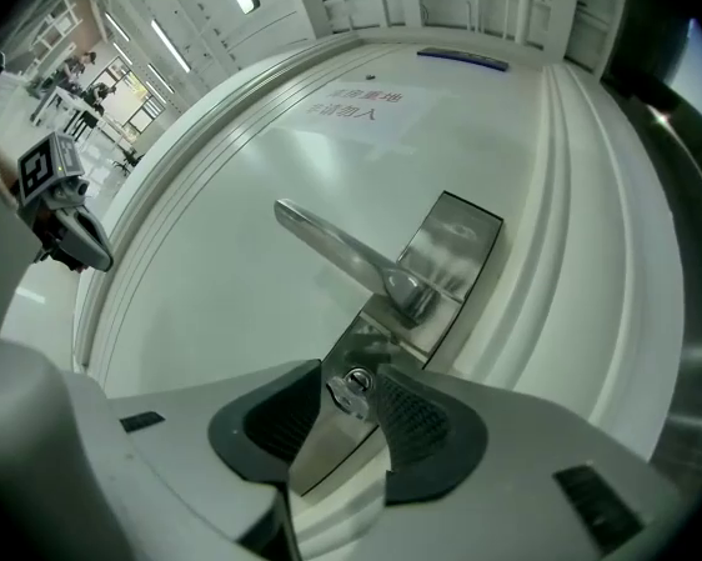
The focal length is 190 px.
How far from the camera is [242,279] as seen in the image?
0.21m

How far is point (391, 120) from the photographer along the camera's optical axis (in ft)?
0.81

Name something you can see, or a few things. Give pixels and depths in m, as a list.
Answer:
- key (347, 387): 0.146 m
- plate (454, 253): 0.160 m
- handle (331, 246): 0.119 m

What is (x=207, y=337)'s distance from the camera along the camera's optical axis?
201 mm

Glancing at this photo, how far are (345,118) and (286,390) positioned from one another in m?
0.40

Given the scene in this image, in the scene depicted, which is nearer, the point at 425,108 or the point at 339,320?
the point at 339,320

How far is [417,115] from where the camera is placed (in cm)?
24.0

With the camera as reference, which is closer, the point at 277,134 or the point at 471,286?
the point at 471,286

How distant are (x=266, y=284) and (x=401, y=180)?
19.8 centimetres

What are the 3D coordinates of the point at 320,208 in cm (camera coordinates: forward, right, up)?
(21.8, -3.7, 8.8)

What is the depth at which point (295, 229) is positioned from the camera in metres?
0.13

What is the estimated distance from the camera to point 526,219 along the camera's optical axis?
0.467ft

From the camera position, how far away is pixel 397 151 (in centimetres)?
22.1

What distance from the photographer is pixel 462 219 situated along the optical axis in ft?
0.55

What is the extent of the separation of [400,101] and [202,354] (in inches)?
20.28

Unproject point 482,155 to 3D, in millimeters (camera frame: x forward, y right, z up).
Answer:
(189, 175, 165)

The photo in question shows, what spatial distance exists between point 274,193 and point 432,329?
266mm

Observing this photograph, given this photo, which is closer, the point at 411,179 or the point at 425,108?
the point at 411,179
